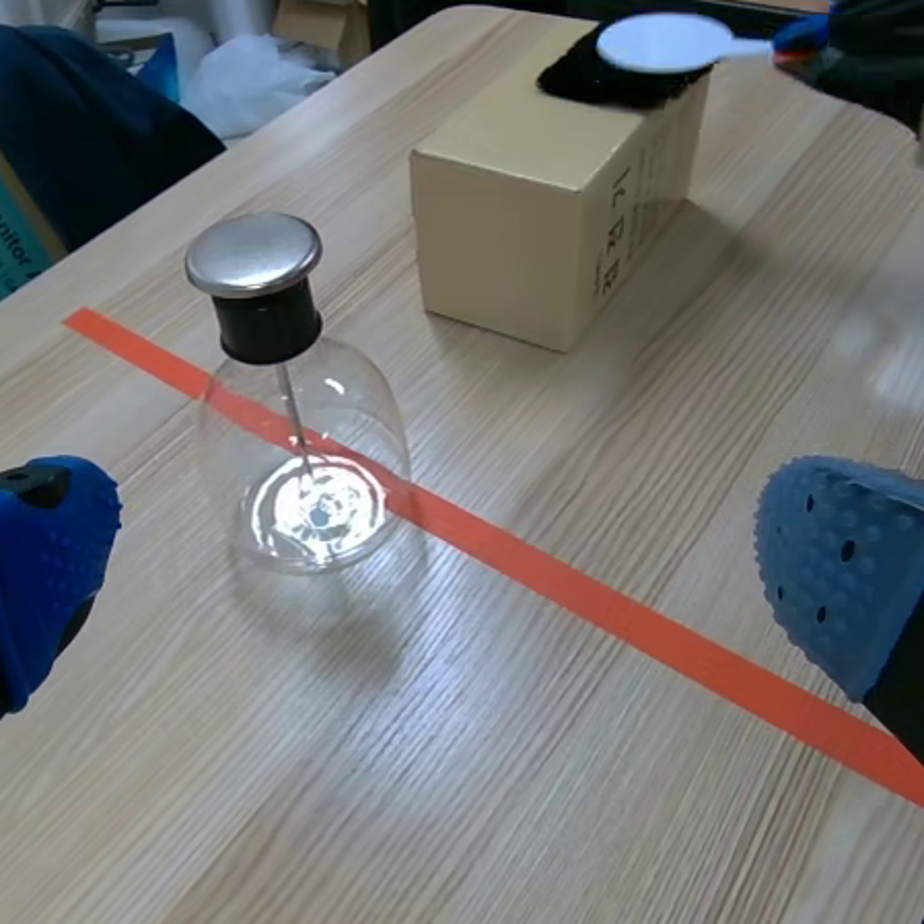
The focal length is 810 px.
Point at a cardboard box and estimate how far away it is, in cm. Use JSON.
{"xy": [552, 206], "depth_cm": 38.9}
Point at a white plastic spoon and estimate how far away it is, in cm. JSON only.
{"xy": [678, 42], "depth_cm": 43.0}
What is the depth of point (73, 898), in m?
0.299
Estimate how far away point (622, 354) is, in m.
0.443
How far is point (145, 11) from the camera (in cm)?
242.8
